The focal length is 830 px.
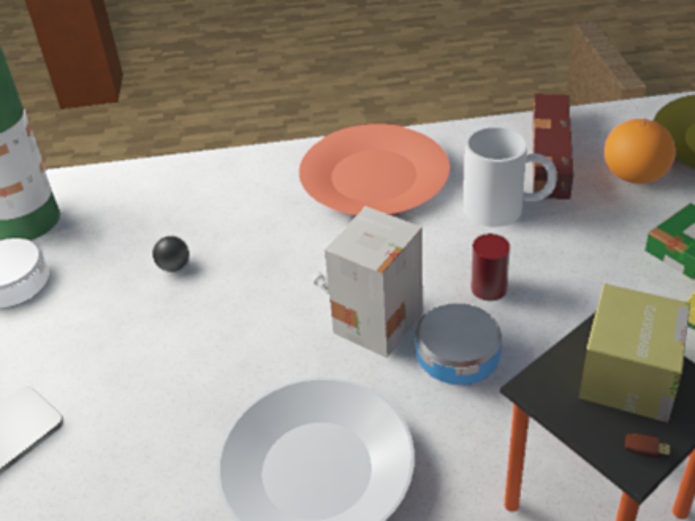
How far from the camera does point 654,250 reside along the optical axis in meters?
0.933

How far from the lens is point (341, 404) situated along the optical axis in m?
0.805

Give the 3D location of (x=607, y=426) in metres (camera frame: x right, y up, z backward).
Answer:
(0.183, -0.116, -0.595)

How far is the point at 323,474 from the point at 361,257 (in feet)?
0.651

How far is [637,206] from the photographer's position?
100.4cm

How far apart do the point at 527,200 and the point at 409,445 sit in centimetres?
37.3

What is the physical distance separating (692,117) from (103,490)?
874mm

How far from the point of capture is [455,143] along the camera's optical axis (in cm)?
112.4

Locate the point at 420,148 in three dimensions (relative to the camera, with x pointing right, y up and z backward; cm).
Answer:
(9.8, 15.1, -110.0)

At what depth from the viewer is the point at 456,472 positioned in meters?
0.758

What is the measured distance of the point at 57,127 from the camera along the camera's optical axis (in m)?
2.798

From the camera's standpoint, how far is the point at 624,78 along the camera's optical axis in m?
2.322

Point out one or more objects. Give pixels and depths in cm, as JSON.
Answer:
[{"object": "mug", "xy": [499, 179], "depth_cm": 94.4}, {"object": "box", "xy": [375, 281], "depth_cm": 78.8}]

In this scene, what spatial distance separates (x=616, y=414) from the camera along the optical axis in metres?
0.602
